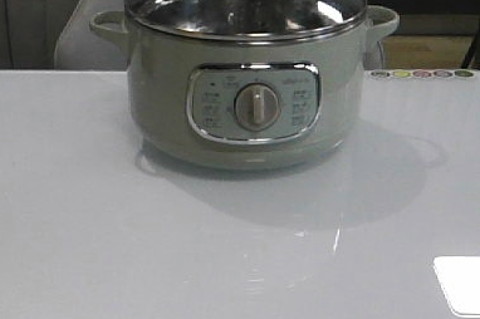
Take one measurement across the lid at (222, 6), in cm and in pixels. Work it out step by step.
Actual size ≈ 23.3 cm
Endpoints: (126, 10), (366, 2)
Size in pixels = sqrt((366 - 126)^2 + (10 - 2)^2) = 240 px
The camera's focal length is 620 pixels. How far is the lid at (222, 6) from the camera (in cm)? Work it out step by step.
Depth = focal length * actual size / size in pixels = 620 * 23.3 / 240 = 60.2 cm
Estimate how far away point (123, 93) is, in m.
0.790
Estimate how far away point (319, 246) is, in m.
0.521
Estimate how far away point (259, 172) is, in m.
0.628
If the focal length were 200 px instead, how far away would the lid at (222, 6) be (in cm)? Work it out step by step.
Depth = focal length * actual size / size in pixels = 200 * 23.3 / 240 = 19.4 cm
